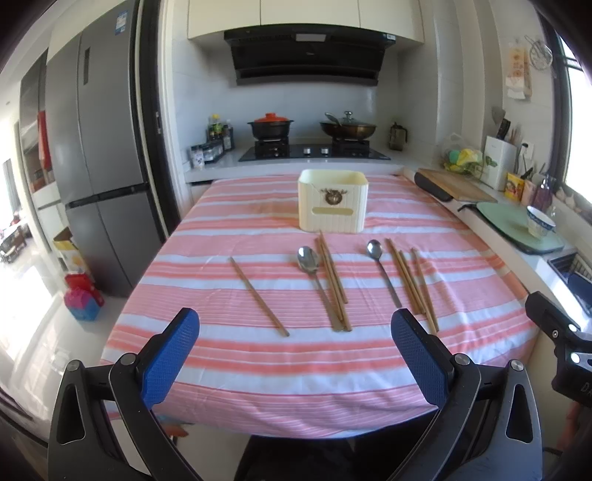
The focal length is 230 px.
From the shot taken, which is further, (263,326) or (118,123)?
(118,123)

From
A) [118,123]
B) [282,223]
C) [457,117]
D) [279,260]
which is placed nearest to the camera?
[279,260]

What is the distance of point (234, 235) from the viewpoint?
0.554 metres

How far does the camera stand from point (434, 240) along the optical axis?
510mm

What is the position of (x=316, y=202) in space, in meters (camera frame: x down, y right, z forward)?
(-0.096, 0.051, 0.518)

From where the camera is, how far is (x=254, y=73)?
42.33 inches

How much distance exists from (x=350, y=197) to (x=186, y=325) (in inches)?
18.28

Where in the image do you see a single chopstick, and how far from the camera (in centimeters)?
(258, 297), 38.1 centimeters

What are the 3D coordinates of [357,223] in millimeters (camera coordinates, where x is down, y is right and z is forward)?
(-51, 151, 533)

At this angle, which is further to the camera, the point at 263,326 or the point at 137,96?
the point at 137,96

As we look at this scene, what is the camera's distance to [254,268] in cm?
44.9

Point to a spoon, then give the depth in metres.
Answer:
[310,261], 0.443 metres

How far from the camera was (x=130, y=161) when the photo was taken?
819 millimetres

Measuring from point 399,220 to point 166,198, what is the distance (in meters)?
0.960

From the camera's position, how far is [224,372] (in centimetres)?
26.0

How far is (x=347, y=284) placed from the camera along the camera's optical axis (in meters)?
0.403

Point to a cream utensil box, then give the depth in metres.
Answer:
(333,202), 0.509 metres

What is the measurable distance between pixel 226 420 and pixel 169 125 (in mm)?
1001

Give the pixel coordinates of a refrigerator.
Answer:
(96, 178)

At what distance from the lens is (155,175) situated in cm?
86.0

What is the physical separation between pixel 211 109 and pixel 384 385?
5.221 ft
